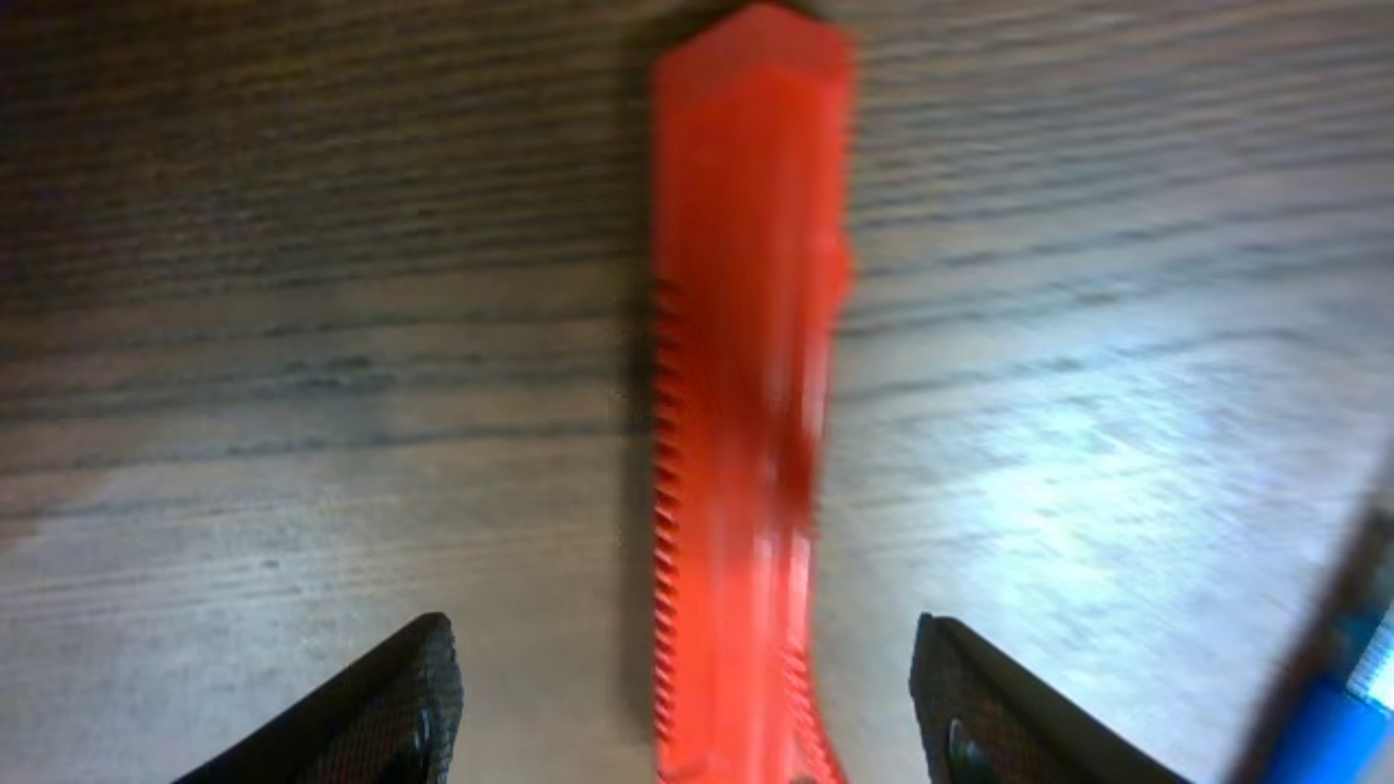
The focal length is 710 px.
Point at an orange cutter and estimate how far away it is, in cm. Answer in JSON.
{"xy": [752, 83], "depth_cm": 8.5}
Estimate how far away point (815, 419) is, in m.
0.103
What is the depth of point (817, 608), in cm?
12.8
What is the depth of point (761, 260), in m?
0.092
